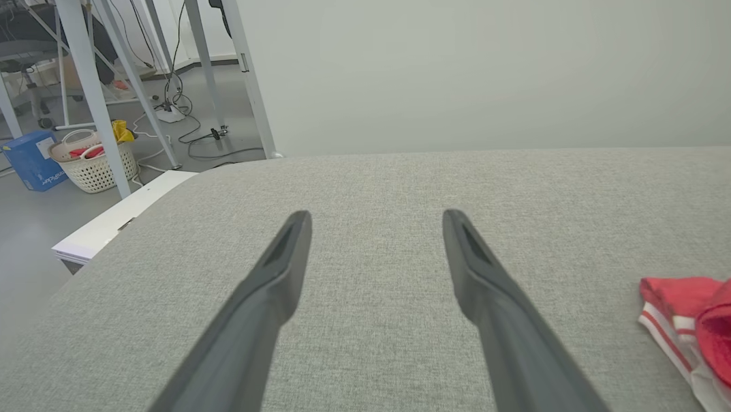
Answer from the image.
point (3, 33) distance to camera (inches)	68.8
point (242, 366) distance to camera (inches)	2.4
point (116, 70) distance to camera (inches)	82.5
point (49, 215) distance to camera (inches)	48.0
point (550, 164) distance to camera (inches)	14.5
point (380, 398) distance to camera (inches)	7.4
